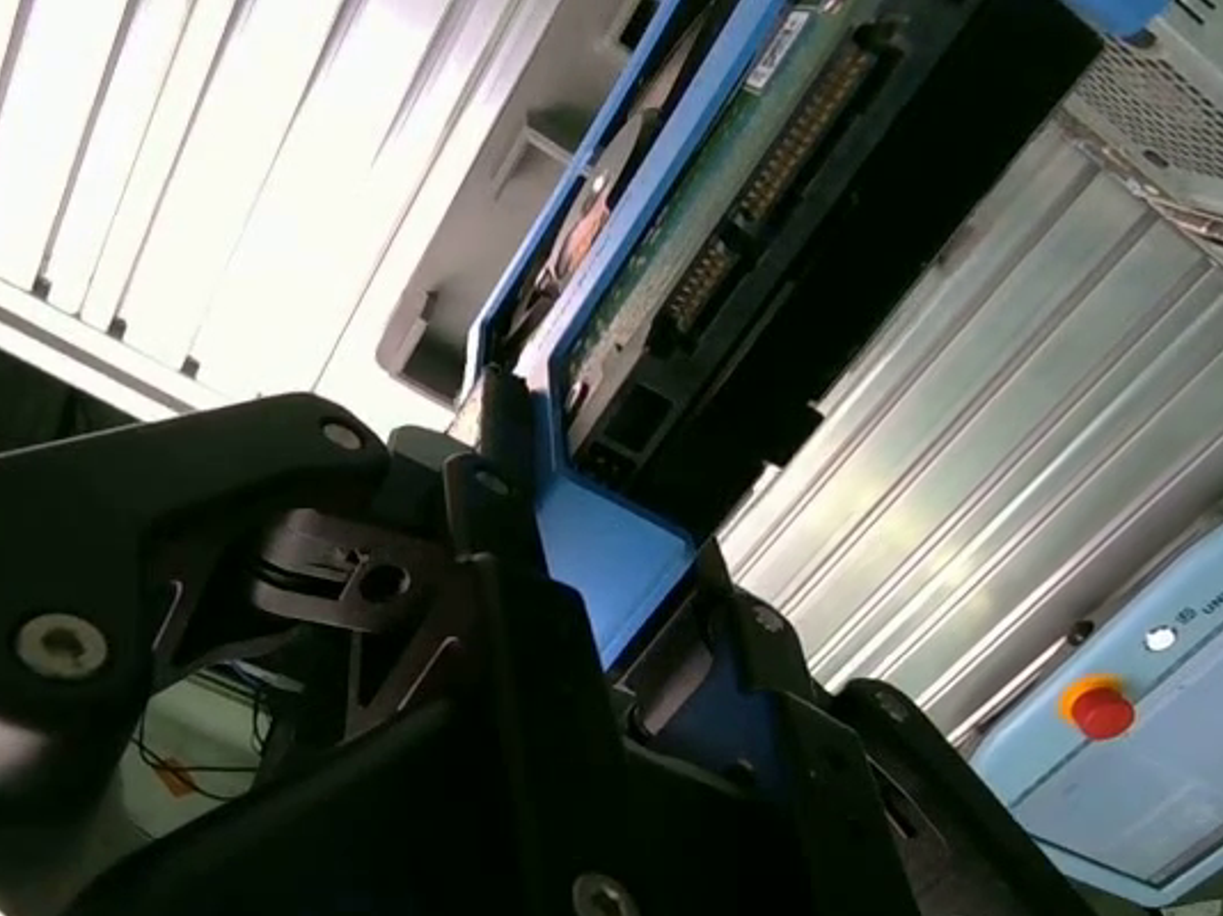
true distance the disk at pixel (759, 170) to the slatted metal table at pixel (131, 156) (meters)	0.387
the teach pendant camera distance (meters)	0.561
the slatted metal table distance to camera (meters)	0.414
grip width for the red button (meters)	0.033
